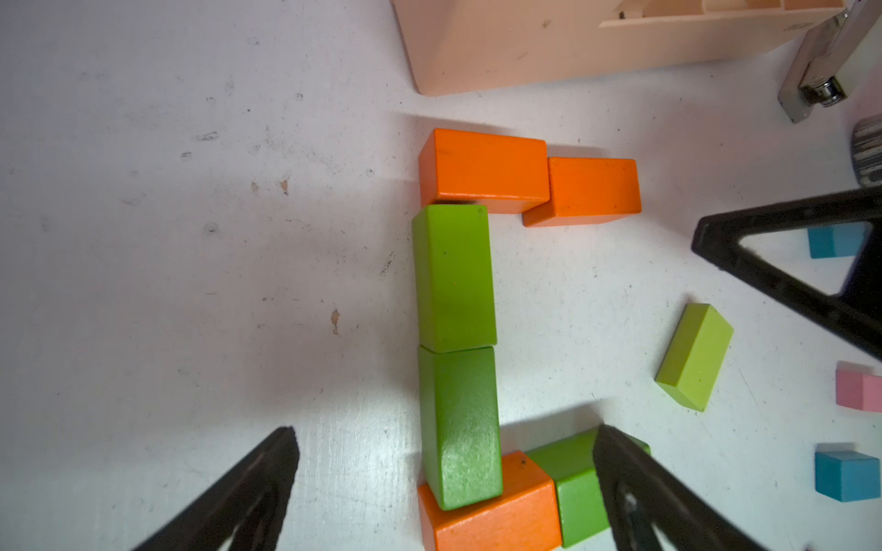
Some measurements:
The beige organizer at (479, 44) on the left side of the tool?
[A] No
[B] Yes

[A]

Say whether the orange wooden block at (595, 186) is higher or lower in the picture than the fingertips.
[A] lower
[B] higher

[B]

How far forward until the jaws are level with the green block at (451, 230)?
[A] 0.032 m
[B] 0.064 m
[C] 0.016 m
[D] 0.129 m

[B]

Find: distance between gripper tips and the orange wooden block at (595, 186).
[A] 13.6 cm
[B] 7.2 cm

[A]

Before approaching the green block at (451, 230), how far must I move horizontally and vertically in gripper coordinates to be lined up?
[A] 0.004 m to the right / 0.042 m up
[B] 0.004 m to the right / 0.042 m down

[A]

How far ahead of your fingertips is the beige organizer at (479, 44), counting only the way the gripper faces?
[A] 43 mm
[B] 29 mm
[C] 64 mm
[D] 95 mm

[D]

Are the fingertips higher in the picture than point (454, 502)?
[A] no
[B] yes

[B]

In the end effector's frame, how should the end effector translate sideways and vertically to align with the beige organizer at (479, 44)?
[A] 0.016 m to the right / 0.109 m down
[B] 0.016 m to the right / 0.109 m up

[B]

